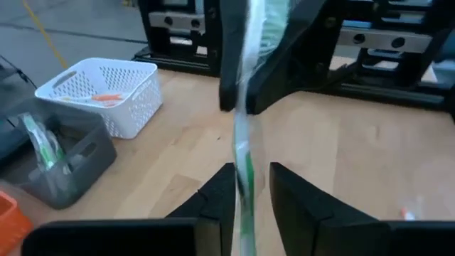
Depth aside, aligning with the orange bin located at (16,226) needs a move of 29 cm left and 16 cm down.
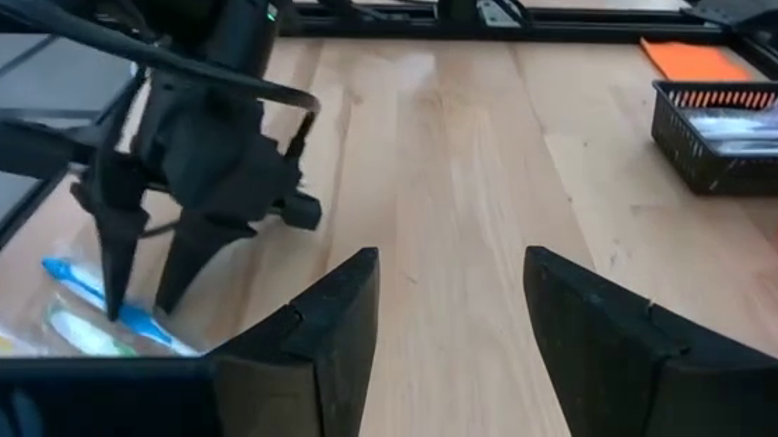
Depth aside, aligning with the toothbrush located at (76,278) needs a move of 23 cm left and 11 cm down.
